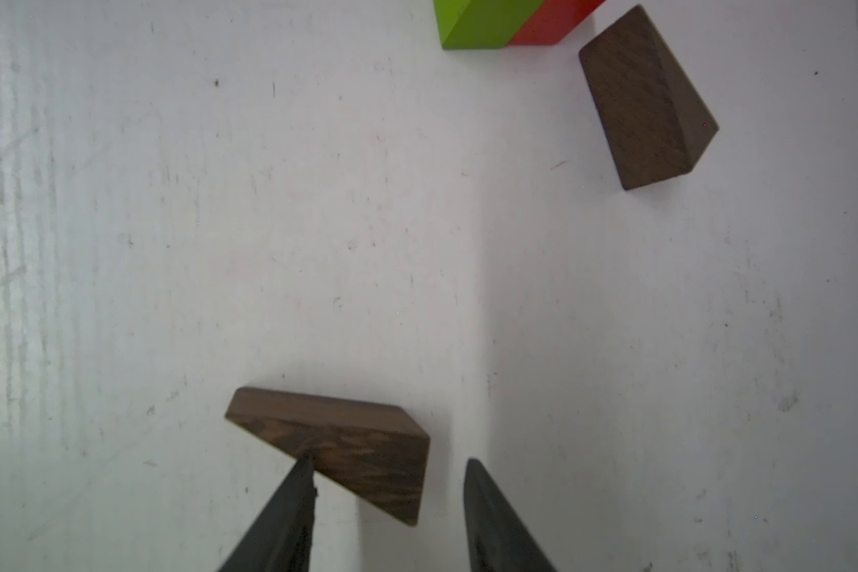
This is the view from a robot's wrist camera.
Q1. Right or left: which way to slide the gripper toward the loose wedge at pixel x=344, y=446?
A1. Left.

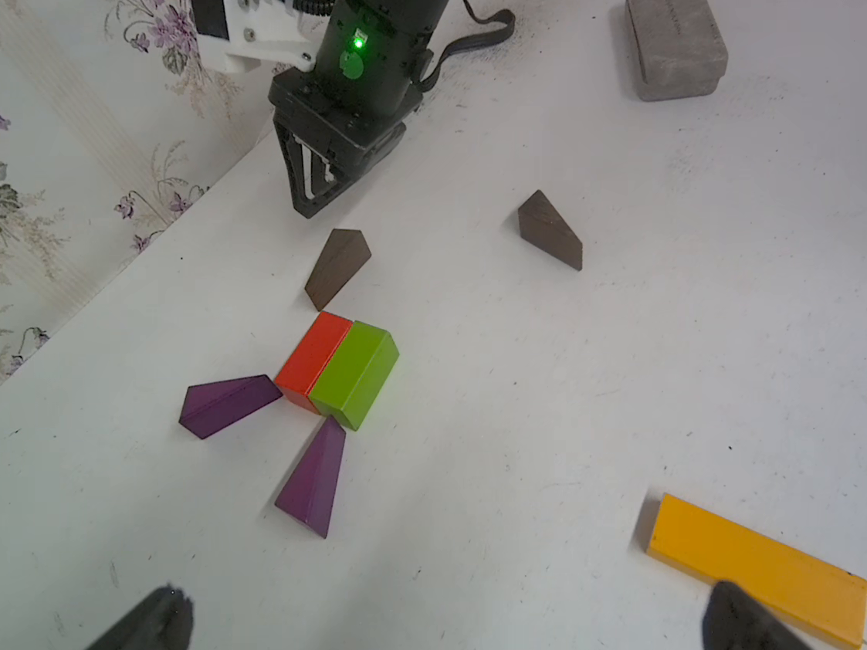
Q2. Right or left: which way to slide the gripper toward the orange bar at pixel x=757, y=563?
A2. Right.

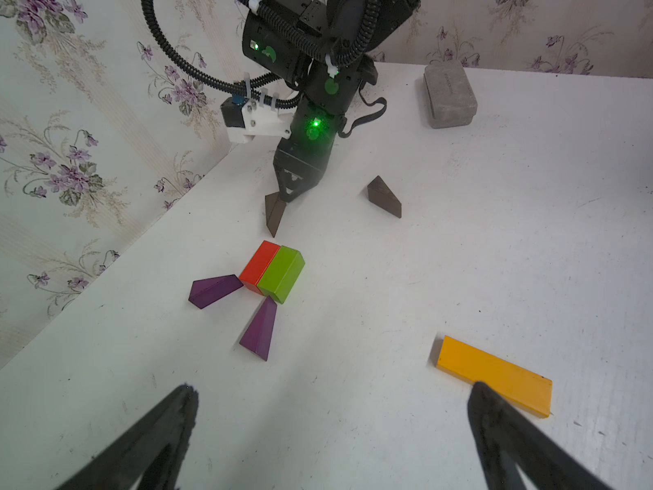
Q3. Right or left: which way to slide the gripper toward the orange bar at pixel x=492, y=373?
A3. Right.

